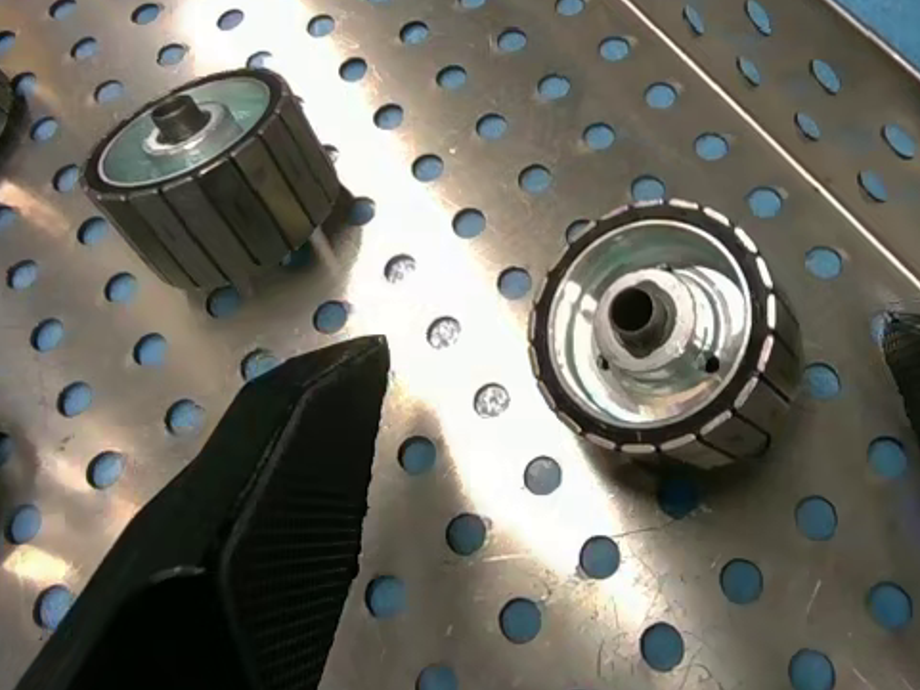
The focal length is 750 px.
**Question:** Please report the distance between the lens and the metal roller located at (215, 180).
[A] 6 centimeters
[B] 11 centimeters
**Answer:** B

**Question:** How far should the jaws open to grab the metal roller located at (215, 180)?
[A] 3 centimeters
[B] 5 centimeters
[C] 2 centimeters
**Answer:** A

